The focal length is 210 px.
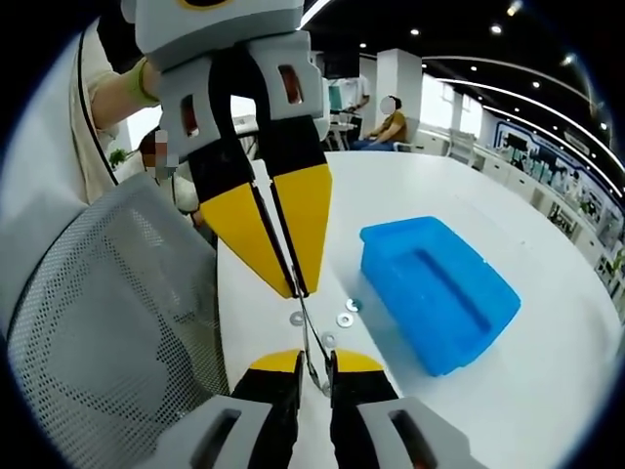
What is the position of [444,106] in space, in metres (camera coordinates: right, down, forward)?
(3.513, -3.915, 3.712)

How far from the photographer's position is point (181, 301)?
0.627ft

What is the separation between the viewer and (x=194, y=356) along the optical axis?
167mm

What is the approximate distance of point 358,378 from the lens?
0.070m

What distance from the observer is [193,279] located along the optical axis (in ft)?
0.715

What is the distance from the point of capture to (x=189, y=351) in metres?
0.166

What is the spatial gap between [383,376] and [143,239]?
24.7 centimetres

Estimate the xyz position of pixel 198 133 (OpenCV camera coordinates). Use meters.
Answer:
(-0.046, -0.046, 0.062)

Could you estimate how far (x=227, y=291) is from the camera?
0.211m

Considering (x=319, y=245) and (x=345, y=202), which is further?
(x=345, y=202)

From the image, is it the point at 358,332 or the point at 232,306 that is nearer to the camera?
the point at 358,332

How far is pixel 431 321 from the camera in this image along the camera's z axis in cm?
13.1

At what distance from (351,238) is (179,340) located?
253mm

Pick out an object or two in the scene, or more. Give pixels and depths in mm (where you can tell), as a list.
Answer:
- tweezers [306, 332]
- blue container [439, 288]: 210 mm

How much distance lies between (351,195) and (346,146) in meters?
2.114

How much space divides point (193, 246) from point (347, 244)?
206 millimetres

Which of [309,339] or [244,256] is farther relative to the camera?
[309,339]

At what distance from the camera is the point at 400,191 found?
43.8 centimetres
